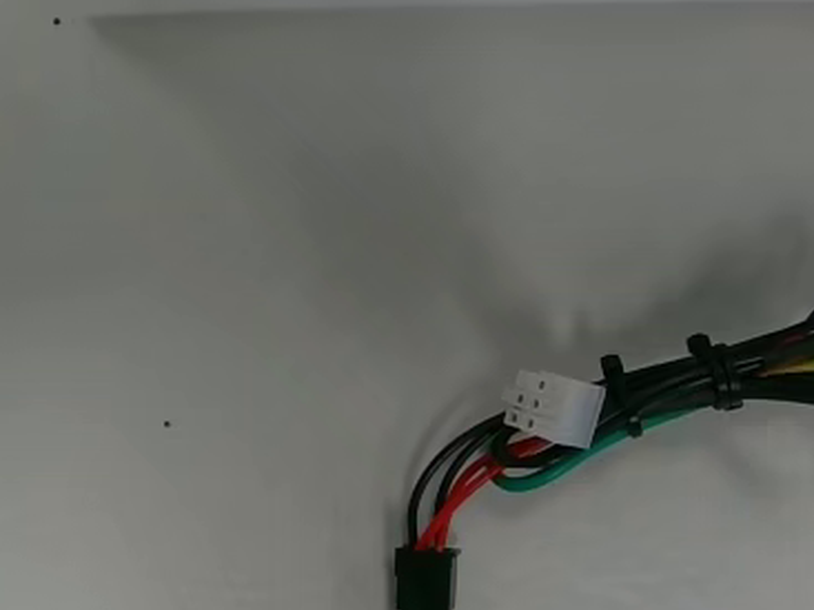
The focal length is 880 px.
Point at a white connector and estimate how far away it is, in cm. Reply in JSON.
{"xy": [548, 407], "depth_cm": 18.3}
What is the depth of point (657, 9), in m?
0.224
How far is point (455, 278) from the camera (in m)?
0.221
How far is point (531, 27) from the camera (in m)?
0.226
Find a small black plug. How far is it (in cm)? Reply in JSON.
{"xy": [424, 593], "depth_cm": 20.3}
